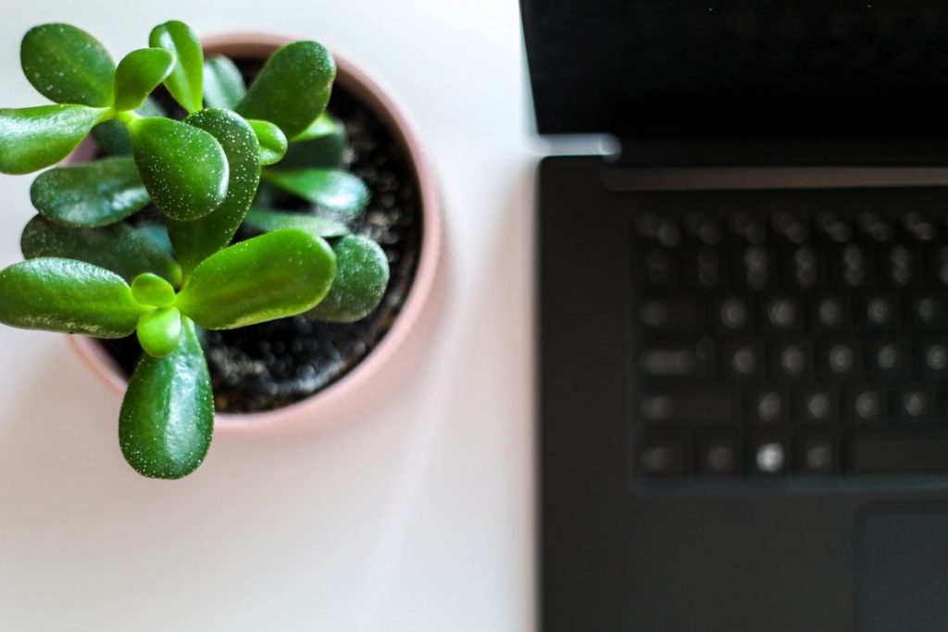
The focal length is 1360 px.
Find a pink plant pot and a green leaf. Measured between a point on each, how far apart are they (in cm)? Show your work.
Pink plant pot: pixel (413, 302), depth ≈ 47.2 cm
Green leaf: pixel (236, 197), depth ≈ 39.8 cm
Offset across the image ≈ 5.7 cm
Depth offset = 47.2 - 39.8 = 7.4 cm
Distance = √(offset across the image² + depth offset²) = √(5.7² + 7.4²) = 9.3 cm
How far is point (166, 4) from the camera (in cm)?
54.7
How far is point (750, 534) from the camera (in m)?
0.51
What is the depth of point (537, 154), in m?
0.54
